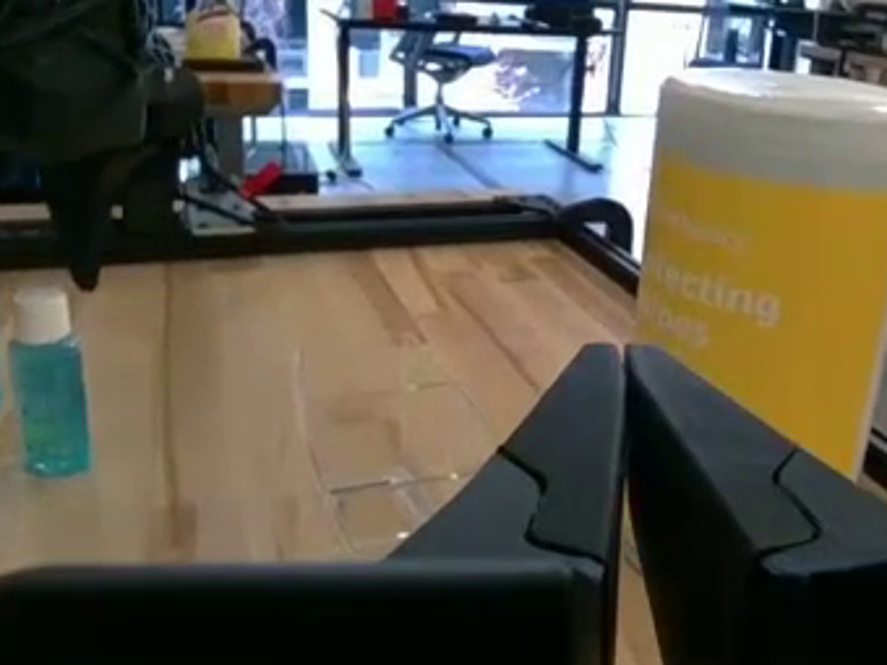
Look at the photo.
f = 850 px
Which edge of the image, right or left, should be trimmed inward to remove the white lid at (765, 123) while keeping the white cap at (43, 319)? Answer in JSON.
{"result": "right"}
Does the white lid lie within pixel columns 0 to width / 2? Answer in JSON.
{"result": "no"}
